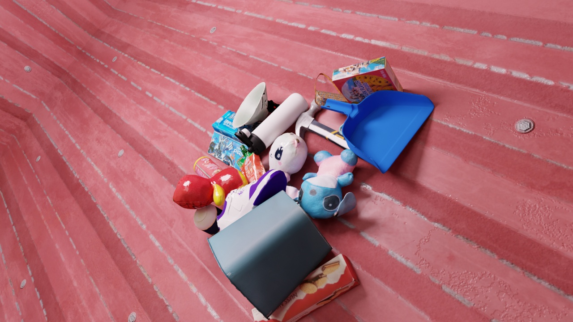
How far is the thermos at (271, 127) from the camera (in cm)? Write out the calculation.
Opposite edges: (245, 144), (306, 101)
Physical span across the line of sight ≈ 22.2 cm
Span in pixels = √((306 - 245)² + (144 - 101)²) = 75 px
Focal length ≈ 410 px
Depth = focal length × physical span / span in pixels = 410 × 22.2 / 75 = 121.4 cm
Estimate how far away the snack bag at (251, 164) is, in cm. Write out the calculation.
Opposite edges: (242, 145), (256, 180)
Physical span across the line of sight ≈ 11.5 cm
Span in pixels = √((256 - 242)² + (180 - 145)²) = 38 px
Depth = focal length × physical span / span in pixels = 410 × 11.5 / 38 = 124.1 cm
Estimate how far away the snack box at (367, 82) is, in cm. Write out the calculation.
Opposite edges: (337, 88), (394, 73)
Physical span across the line of sight ≈ 15.6 cm
Span in pixels = √((394 - 337)² + (88 - 73)²) = 59 px
Depth = focal length × physical span / span in pixels = 410 × 15.6 / 59 = 108.4 cm
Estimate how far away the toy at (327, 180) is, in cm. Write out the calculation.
Opposite edges: (324, 150), (324, 219)
Physical span across the line of sight ≈ 17.6 cm
Span in pixels = 219 - 150 = 69 px
Depth = focal length × physical span / span in pixels = 410 × 17.6 / 69 = 104.6 cm
